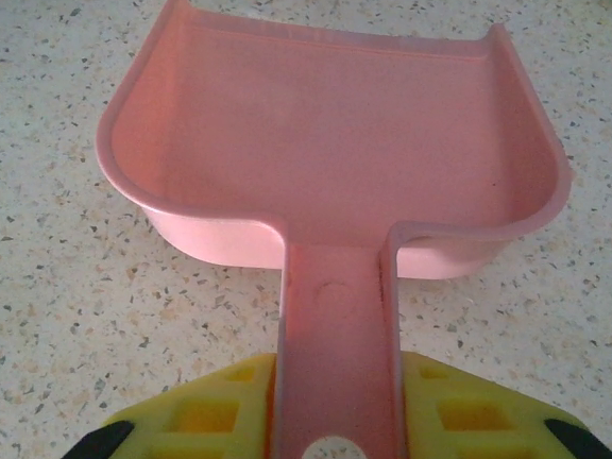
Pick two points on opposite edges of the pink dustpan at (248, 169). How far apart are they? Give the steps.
Real size ≈ 11.0 cm
Edges: (115, 92), (436, 279)
Size in pixels = √((436 - 115)² + (279 - 92)²) = 371 px
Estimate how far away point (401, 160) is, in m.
0.156
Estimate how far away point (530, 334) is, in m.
0.143
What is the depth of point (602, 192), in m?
0.165
